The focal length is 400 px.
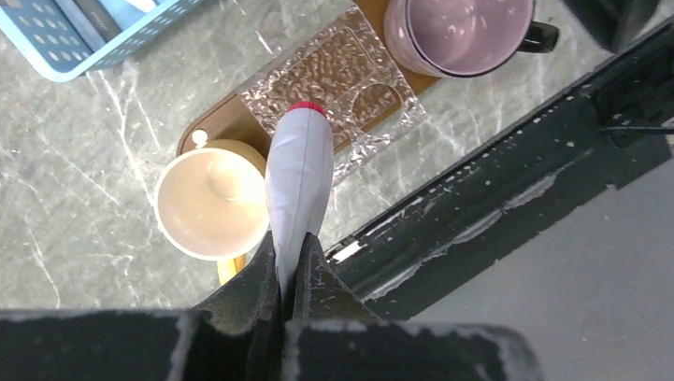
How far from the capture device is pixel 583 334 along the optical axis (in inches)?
19.84

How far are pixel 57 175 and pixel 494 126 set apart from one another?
0.44 m

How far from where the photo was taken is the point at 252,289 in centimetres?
8.9

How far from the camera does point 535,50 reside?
1.049 feet

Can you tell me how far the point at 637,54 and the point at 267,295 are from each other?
47.6 centimetres

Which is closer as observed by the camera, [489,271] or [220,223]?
[220,223]

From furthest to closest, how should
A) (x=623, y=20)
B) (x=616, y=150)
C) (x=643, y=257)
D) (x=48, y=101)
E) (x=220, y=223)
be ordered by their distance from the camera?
(x=643, y=257)
(x=616, y=150)
(x=48, y=101)
(x=220, y=223)
(x=623, y=20)

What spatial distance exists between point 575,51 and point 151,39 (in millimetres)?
405

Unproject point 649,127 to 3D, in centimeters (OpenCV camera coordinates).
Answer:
(31.9, -6.4, 42.8)

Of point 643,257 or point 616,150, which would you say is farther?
point 643,257

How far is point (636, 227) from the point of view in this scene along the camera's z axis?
468 millimetres

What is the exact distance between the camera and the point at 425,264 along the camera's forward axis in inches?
17.65

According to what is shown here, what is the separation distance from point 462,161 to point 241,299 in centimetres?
38.8

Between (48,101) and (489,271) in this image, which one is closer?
(48,101)

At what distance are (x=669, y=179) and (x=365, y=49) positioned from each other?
1.296ft

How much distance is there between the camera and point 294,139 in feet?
0.57

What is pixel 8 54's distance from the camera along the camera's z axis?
1.131 ft

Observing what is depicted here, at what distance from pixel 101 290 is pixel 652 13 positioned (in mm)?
488

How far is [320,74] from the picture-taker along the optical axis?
0.28 meters

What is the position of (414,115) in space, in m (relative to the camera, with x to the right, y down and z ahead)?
(0.056, -0.055, 0.298)

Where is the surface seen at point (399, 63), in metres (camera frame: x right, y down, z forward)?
(0.055, -0.113, 0.364)

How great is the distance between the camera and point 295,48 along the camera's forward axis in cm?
27.6

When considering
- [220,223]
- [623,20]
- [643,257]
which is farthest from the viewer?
[643,257]
